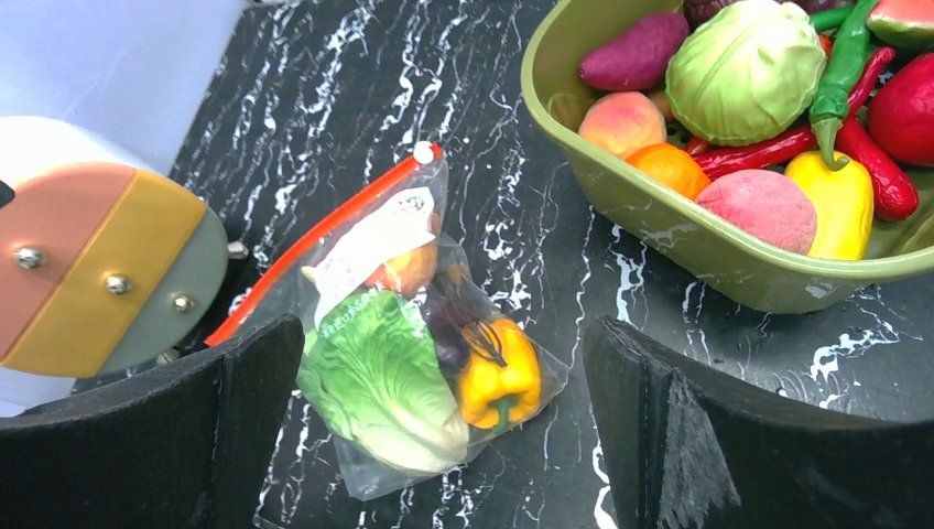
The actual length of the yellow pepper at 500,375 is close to 93mm.
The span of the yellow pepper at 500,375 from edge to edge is 63mm.
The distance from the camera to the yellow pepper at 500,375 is 362mm.
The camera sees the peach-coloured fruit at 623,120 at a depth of 378mm.
